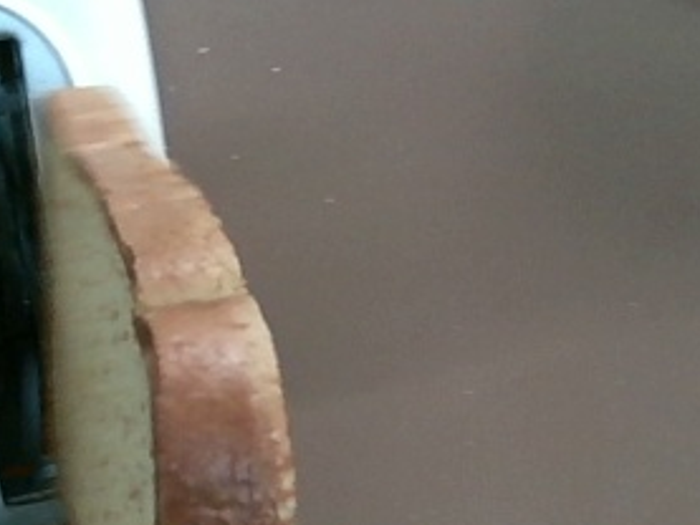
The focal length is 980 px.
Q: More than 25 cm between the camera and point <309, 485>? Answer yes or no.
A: yes
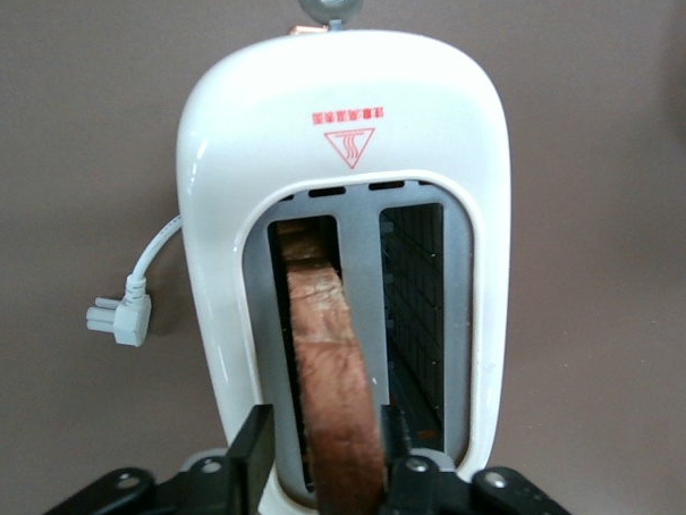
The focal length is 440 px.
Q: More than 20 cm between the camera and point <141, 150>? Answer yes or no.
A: yes
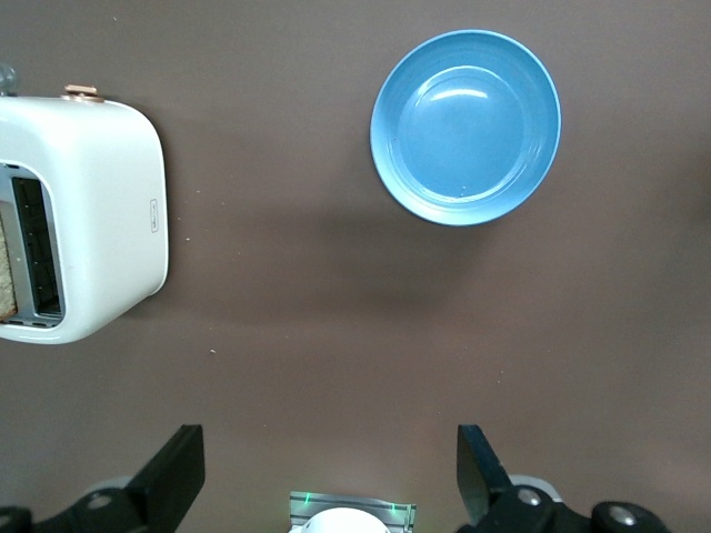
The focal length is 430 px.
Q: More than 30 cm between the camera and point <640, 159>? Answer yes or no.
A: yes
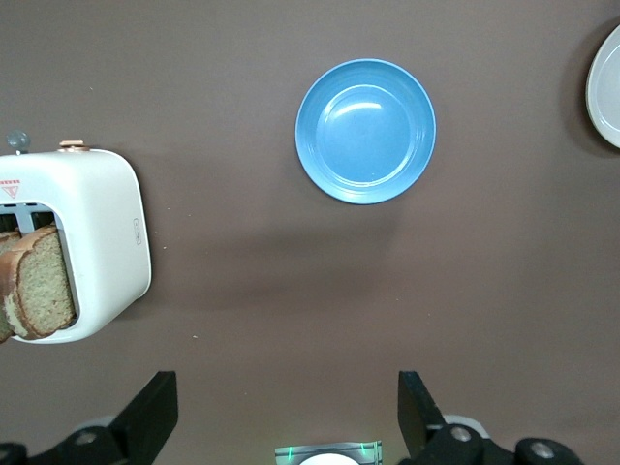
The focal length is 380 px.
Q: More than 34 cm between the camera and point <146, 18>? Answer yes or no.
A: yes
